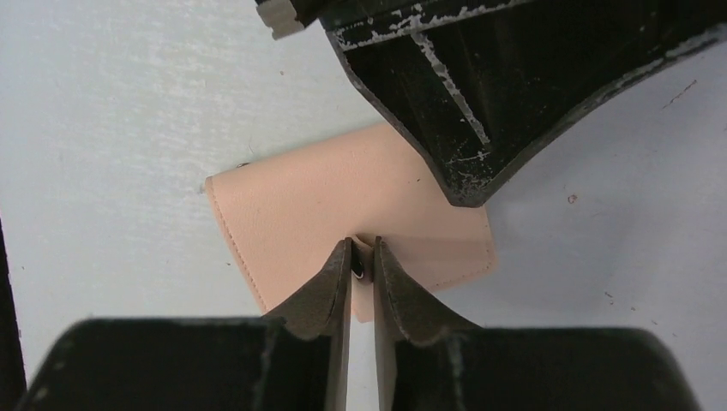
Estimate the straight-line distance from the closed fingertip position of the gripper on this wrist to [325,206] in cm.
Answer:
2.3

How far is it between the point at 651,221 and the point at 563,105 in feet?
0.398

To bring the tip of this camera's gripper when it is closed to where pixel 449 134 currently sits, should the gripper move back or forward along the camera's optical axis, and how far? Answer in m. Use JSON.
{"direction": "back", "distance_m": 0.038}

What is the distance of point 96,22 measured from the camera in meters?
0.136

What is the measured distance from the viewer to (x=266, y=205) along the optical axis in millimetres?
154

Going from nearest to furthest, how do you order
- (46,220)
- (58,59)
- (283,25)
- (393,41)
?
1. (283,25)
2. (393,41)
3. (58,59)
4. (46,220)

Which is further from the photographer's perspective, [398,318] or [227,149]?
[227,149]

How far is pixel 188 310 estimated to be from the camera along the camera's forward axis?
177mm

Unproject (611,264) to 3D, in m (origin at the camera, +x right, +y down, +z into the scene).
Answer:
(0.116, 0.028, 0.174)

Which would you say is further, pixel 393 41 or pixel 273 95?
pixel 273 95

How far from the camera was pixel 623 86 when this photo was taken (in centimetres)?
7.1

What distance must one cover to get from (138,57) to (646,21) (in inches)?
6.24

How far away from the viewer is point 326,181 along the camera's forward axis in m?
0.152

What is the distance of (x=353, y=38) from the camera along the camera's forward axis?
8.0 cm

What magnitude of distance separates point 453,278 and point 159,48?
154 mm

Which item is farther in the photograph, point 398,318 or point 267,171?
point 267,171

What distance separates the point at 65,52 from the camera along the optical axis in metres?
0.140

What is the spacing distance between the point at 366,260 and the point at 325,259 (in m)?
0.019

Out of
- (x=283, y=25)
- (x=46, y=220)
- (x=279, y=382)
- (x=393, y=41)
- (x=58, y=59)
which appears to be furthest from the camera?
(x=46, y=220)

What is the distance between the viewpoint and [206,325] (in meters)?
0.033

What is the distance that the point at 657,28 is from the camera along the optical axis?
61 millimetres

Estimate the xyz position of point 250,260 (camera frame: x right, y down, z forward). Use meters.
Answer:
(-0.050, 0.024, 0.160)

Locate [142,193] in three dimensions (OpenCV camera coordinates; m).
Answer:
(-0.096, -0.005, 0.158)

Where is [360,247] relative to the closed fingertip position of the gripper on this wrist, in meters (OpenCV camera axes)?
(-0.001, 0.001, 0.006)

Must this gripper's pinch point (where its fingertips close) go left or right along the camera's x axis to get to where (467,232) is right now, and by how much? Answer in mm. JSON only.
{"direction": "right", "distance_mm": 46}

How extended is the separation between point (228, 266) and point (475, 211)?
114mm

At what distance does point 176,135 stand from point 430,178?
0.106 meters
